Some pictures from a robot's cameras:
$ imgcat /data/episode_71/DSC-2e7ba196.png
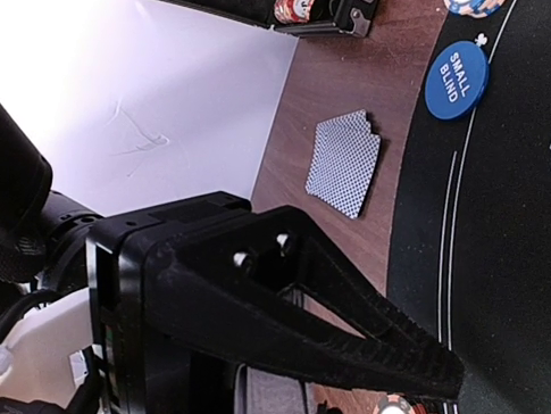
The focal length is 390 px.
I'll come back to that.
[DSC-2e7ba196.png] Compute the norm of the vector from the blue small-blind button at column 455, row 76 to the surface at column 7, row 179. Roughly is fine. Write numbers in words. Two hundred twenty-two millimetres
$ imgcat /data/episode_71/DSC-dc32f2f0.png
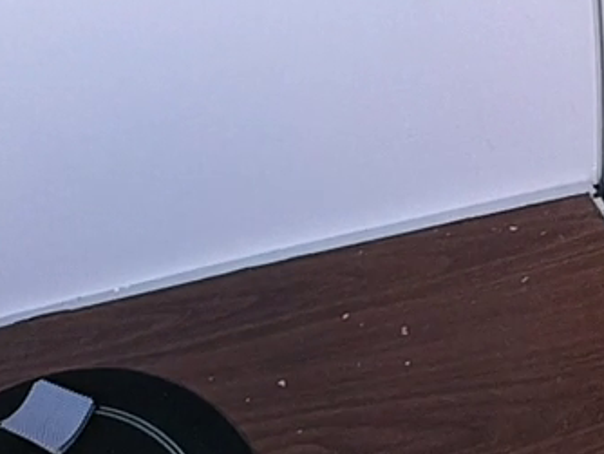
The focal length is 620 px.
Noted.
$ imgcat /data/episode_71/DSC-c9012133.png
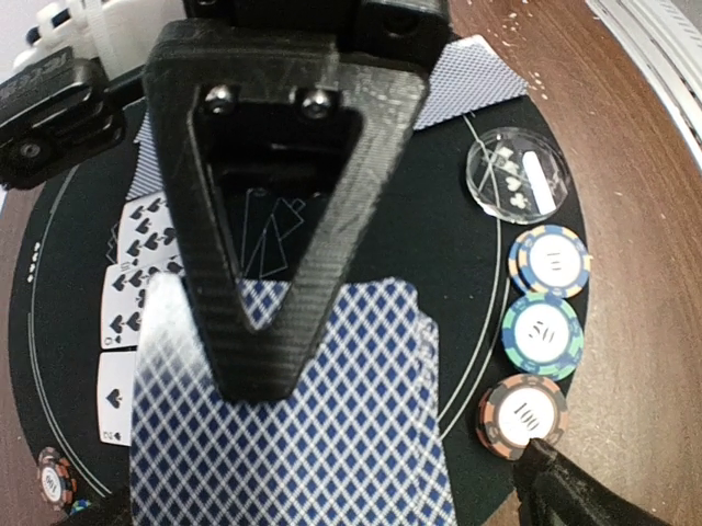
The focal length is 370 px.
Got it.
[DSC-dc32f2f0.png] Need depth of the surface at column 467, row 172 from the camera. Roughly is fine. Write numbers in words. Five hundred ninety-seven millimetres
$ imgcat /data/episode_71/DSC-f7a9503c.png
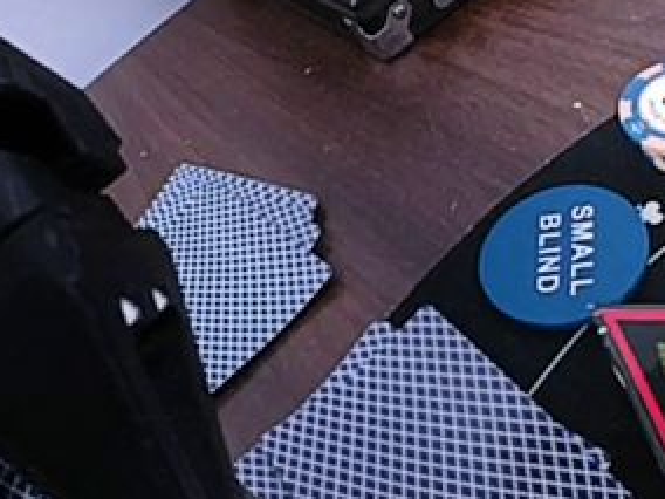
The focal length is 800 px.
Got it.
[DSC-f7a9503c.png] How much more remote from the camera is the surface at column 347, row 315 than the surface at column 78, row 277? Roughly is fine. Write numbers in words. One hundred sixty-three millimetres
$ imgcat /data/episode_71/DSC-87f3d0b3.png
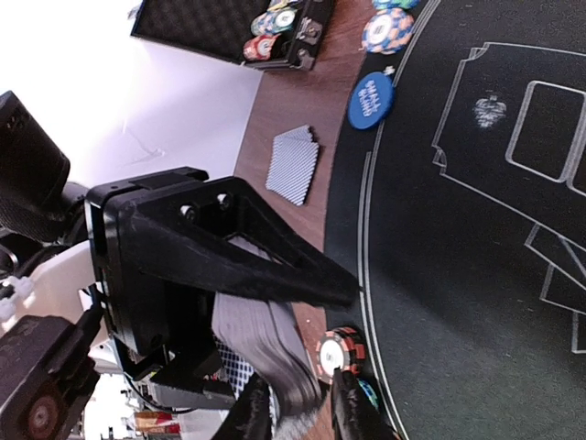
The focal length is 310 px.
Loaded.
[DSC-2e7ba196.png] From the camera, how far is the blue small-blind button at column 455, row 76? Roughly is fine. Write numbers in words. One hundred ninety-three millimetres
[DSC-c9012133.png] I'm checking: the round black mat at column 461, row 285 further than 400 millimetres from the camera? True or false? False
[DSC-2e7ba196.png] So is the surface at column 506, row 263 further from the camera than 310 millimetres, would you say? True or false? False
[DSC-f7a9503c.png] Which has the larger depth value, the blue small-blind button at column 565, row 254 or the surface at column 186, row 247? The surface at column 186, row 247
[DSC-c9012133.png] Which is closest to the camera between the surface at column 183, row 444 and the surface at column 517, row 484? The surface at column 183, row 444
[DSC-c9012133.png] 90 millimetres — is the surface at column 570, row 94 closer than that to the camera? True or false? False
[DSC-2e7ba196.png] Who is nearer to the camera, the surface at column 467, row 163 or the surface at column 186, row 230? The surface at column 186, row 230
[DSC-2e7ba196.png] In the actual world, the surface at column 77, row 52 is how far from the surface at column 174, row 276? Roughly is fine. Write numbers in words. Five hundred fifteen millimetres
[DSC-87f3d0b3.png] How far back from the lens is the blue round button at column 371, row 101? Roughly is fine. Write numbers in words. Two hundred twenty-three millimetres
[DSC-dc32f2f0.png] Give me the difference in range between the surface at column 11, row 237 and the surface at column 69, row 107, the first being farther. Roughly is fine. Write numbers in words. Ninety millimetres
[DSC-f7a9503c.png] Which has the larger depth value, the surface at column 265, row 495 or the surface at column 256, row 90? The surface at column 256, row 90
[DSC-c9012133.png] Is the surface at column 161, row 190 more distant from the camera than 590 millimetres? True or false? False
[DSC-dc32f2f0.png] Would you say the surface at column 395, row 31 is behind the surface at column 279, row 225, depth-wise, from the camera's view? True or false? False
